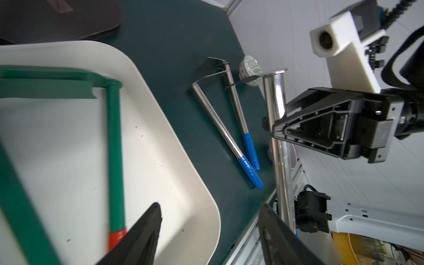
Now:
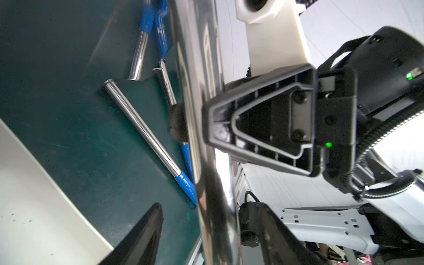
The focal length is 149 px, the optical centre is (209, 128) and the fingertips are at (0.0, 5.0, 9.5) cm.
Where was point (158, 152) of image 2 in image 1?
[226, 137]
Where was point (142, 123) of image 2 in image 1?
[215, 114]
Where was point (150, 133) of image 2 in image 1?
[220, 122]
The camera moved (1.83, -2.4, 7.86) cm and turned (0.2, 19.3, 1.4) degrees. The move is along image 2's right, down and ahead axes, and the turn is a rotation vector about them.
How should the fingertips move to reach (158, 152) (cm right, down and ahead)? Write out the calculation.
Same point in image 1: (226, 137)
Lens distortion: small
With the camera's turn undone = (226, 137) rotated by (-0.2, -19.3, -1.4) degrees = (175, 138)
Parallax in x = 175 - 158 = 17 px
Pixels from centre = 175 - 209 = -34 px
Depth = (focal length * move right - pixels from centre * move ahead) / parallax = (149 * 1.83 - (-34) * 7.86) / 17 = (272.67 - (-267.24)) / 17 = 539.91 / 17 = 31.8 cm
Right of the camera: about -10.9 cm
Down from the camera: about 4.9 cm
Offset = (right, down, depth) - fingertips = (-10.9, 4.9, 31.8) - (0.0, 5.0, 9.5) = (-10.9, -0.1, 22.3) cm
Is that point where the fingertips would close? no
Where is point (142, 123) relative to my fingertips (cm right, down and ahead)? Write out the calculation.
Same point in image 1: (215, 114)
Lens distortion: small
With the camera's turn undone = (215, 114) rotated by (-0.2, -19.3, -1.4) degrees = (163, 114)
Parallax in x = 163 - 142 = 21 px
Pixels from centre = 163 - 209 = -46 px
Depth = (focal length * move right - pixels from centre * move ahead) / parallax = (149 * 1.83 - (-46) * 7.86) / 21 = (272.67 - (-361.56)) / 21 = 634.23 / 21 = 30.2 cm
Right of the camera = (x - centre x) * depth / focal length = (142 - 209) * 30.2 / 149 = -13.6 cm
Down from the camera = (y - centre y) * depth / focal length = (123 - 128) * 30.2 / 149 = -1.0 cm
Offset = (right, down, depth) - fingertips = (-13.6, -1.0, 30.2) - (0.0, 5.0, 9.5) = (-13.6, -6.0, 20.7) cm
Is that point where the fingertips would close? no
